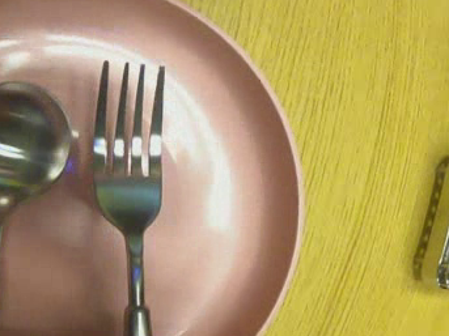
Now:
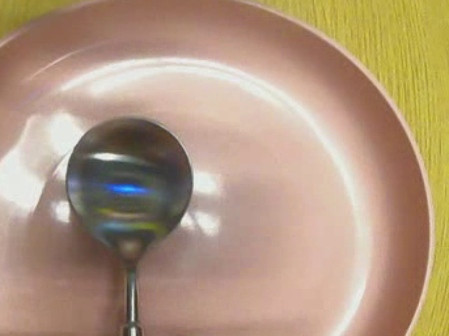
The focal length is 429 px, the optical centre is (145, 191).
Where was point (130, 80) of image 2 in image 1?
[38, 50]
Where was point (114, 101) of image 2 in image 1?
[18, 67]
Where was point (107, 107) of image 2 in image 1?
[10, 72]
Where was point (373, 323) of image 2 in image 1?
[225, 316]
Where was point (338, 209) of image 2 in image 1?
[209, 202]
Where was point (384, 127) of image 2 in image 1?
[272, 133]
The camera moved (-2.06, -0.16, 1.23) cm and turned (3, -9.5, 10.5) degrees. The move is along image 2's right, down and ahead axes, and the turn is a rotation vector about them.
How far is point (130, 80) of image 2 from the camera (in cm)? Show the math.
Match in image 1: (38, 50)
Lens distortion: too large to triangulate
Depth ≈ 15.6 cm
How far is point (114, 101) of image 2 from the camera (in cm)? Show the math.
Match in image 1: (18, 67)
Lens distortion: too large to triangulate
Depth ≈ 15.6 cm
